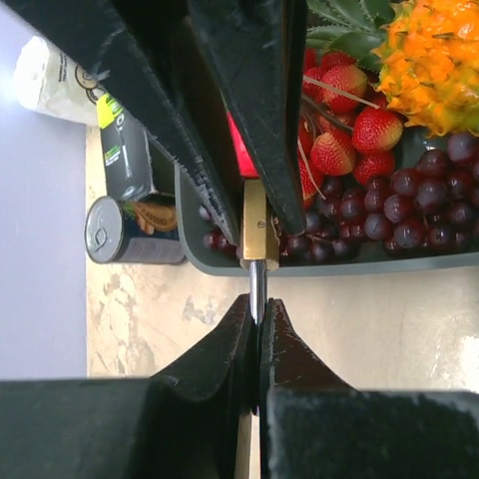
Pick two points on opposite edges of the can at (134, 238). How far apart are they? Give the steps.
Actual span: about 6.6 cm
Edge pixels: (134, 262), (135, 202)
Apparent span = sqrt((135 - 134)^2 + (262 - 202)^2) = 60 px
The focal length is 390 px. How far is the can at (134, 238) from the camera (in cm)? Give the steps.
Depth = focal length * actual span / apparent span = 390 * 6.6 / 60 = 42.9 cm
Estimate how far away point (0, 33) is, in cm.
59.0
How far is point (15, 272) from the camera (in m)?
0.558
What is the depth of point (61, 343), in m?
0.595
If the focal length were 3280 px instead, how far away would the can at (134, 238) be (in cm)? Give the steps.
Depth = focal length * actual span / apparent span = 3280 * 6.6 / 60 = 360.8 cm
